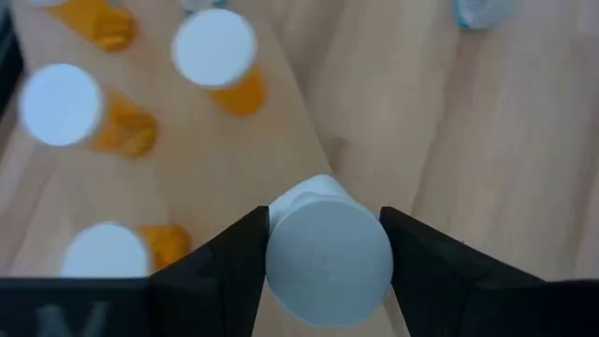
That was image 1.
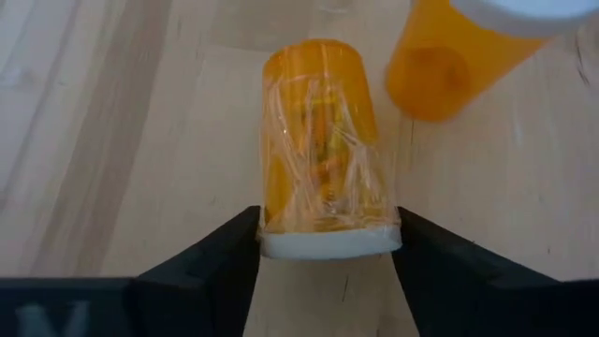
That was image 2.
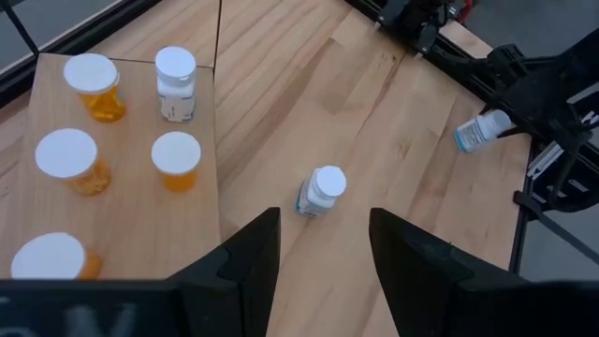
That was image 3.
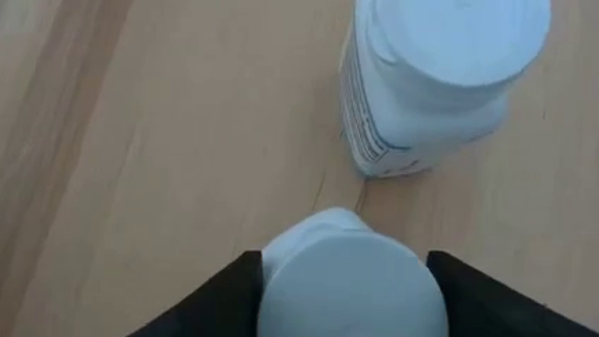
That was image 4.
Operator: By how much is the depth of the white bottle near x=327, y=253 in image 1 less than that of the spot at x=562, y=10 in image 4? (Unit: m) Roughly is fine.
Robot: 0.11
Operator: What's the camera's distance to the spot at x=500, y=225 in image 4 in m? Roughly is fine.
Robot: 0.17
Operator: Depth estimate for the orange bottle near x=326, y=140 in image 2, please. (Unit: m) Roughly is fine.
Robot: 0.09
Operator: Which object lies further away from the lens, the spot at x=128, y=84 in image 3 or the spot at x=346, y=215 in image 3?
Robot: spot at x=346, y=215 in image 3
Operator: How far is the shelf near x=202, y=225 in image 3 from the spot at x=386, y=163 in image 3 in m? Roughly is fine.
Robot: 0.31
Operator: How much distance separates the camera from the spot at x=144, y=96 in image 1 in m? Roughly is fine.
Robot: 0.23
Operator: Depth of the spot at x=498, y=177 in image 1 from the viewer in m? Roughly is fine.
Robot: 0.26
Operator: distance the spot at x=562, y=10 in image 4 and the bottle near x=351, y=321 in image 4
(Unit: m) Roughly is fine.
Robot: 0.18
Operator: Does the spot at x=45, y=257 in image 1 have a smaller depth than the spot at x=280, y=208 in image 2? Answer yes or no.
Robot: No.
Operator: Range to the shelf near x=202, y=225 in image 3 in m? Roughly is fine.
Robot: 0.34
